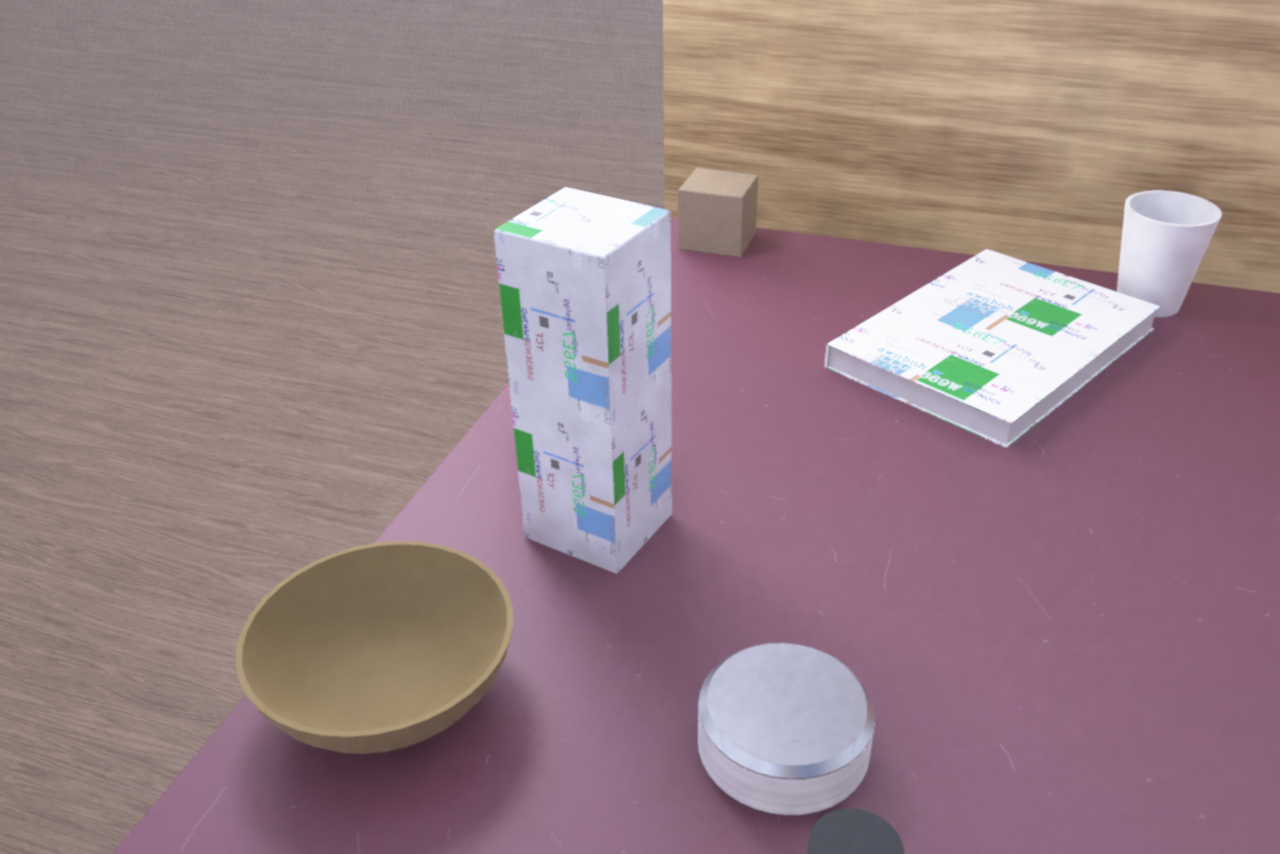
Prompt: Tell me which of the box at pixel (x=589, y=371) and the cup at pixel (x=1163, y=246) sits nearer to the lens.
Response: box

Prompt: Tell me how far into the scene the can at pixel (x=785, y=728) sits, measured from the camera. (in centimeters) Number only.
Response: 52.5

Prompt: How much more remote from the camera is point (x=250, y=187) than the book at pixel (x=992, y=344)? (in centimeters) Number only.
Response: 218.8

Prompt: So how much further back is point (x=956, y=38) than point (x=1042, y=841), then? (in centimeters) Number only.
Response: 48.4

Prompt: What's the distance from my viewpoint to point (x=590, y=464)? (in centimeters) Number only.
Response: 63.2

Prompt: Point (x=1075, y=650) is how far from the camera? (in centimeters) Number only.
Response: 61.0

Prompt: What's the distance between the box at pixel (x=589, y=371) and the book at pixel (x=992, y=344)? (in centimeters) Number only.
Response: 38.5

